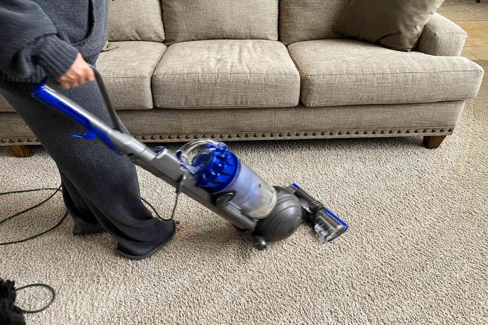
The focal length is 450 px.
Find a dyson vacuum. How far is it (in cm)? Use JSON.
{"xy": [208, 176], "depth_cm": 128.6}
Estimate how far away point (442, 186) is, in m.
1.94
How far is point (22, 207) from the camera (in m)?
1.84
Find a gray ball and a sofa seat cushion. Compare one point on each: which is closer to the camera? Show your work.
Gray ball: at (281, 217), depth: about 150.3 cm
Sofa seat cushion: at (379, 74), depth: about 192.4 cm
Comparison: 150.3 < 192.4
Answer: gray ball
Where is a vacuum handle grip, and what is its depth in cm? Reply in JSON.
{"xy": [104, 94], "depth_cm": 118.3}
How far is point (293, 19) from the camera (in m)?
2.41
